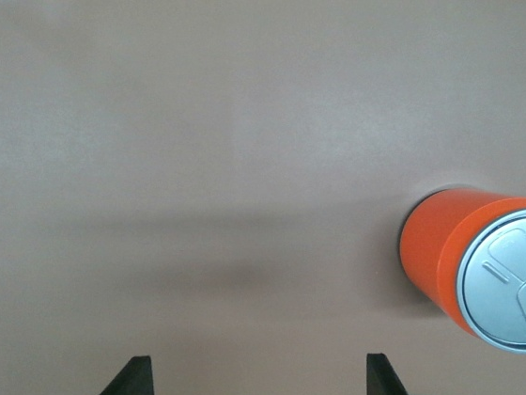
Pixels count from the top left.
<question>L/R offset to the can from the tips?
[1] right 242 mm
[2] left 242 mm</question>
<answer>[1]</answer>
